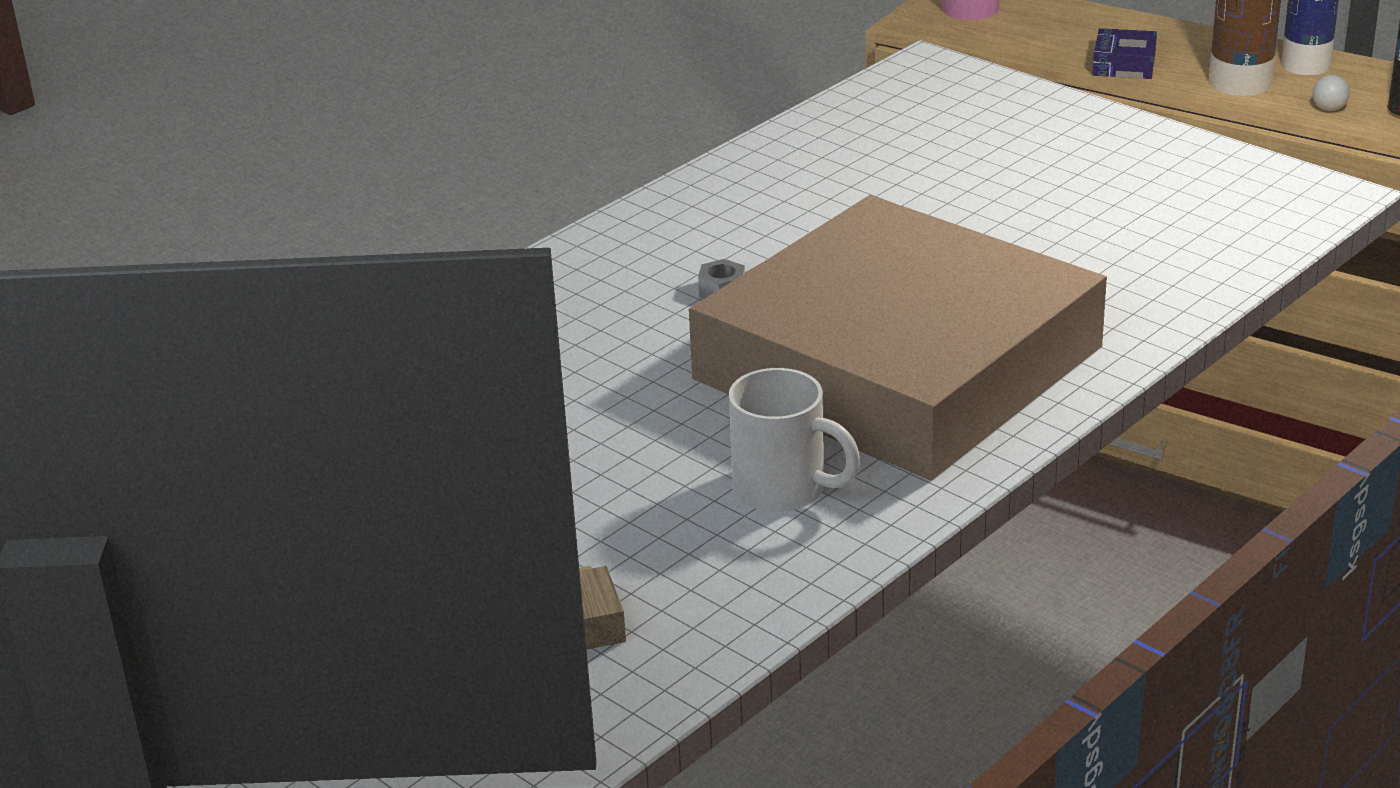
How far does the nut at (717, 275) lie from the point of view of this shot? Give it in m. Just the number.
1.94
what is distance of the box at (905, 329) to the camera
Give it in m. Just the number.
1.74
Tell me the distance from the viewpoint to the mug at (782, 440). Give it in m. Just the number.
1.62
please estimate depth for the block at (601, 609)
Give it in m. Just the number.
1.52
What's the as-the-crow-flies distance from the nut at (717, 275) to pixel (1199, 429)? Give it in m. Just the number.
0.99
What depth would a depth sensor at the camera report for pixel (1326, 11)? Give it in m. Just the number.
2.68
